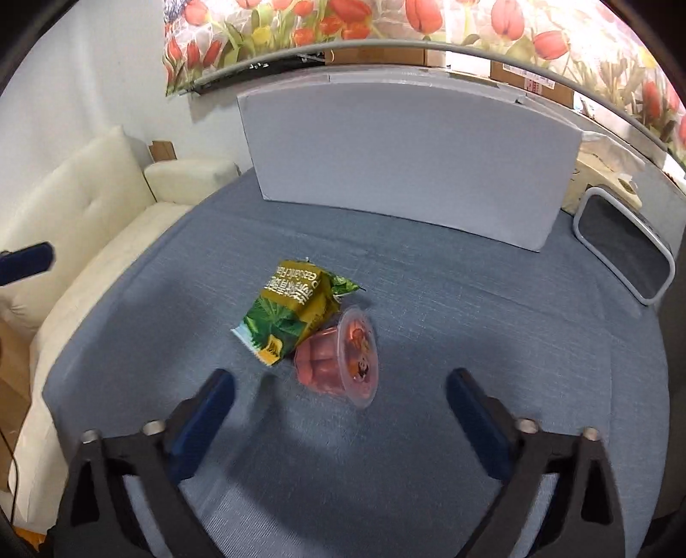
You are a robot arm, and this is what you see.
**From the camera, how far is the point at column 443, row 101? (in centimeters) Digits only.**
13.1

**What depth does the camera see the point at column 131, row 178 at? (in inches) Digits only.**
31.9

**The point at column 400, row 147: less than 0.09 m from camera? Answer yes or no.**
no

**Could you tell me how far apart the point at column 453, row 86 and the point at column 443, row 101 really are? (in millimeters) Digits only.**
203

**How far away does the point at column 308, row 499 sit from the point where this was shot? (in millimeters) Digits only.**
98

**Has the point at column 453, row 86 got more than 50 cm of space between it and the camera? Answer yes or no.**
no

